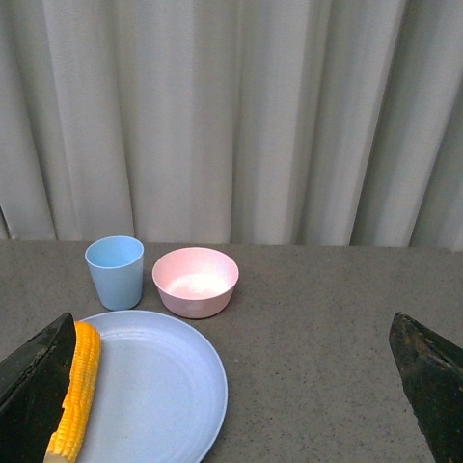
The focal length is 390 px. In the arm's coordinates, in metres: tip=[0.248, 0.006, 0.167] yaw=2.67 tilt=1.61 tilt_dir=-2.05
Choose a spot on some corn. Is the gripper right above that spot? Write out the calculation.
Corn: pixel (65, 443)
Where the gripper would land: below the image
Error right in the image ≈ -0.126 m
Error up in the image ≈ 0.131 m
Image right, in the arm's axes = (cos(yaw), sin(yaw)) = (cos(2.67), sin(2.67)) = (-0.891, 0.454)
Image up, in the arm's axes = (-sin(yaw), cos(yaw)) = (-0.454, -0.891)
Move = error right · image right + error up · image up = -0.126 · (-0.891, 0.454) + 0.131 · (-0.454, -0.891) = (0.053, -0.174) m
Goal = tip + move = (0.248, 0.006) + (0.053, -0.174) = (0.301, -0.168) m
Distance to move = √(0.053² + (-0.174)²) = 0.182 m
Lined up (within 0.02 m)? 0.182 ≥ 0.02, so no
